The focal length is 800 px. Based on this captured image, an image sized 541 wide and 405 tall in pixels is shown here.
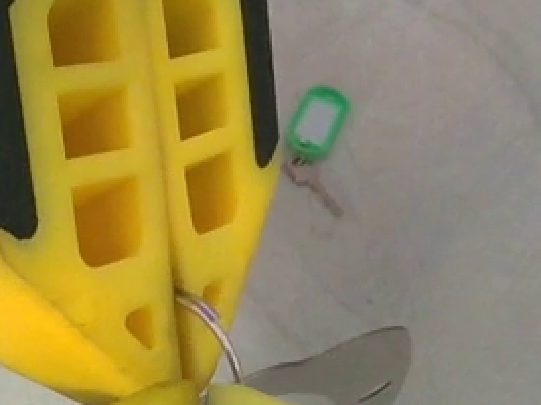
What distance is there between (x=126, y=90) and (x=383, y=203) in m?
0.282

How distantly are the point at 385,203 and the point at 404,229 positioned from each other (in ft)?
0.048

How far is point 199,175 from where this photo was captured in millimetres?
111

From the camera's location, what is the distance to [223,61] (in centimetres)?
10.8

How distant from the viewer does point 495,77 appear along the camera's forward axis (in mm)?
427

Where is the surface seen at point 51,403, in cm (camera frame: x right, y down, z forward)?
(-7.9, 7.3, 28.9)

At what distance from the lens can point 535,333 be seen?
13.63 inches

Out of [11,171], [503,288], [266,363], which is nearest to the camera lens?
[11,171]

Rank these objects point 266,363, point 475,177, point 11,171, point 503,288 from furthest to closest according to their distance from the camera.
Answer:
point 475,177 → point 503,288 → point 266,363 → point 11,171

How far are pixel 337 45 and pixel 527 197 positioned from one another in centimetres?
12.0

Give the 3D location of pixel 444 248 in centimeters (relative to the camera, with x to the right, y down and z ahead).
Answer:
(7.5, 1.9, 36.1)

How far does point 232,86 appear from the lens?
0.361 feet

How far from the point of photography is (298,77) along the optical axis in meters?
0.400

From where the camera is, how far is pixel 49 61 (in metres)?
0.085

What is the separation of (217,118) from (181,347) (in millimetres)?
31

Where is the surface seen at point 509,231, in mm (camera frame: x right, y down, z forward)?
(107, 12, 373)

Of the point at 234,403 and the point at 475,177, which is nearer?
the point at 234,403

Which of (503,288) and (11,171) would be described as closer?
(11,171)

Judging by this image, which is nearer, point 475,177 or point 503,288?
point 503,288

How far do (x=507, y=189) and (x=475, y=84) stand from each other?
6.5cm

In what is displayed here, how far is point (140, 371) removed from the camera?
10.0cm

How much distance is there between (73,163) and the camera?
89 millimetres

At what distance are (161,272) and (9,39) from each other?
0.116ft
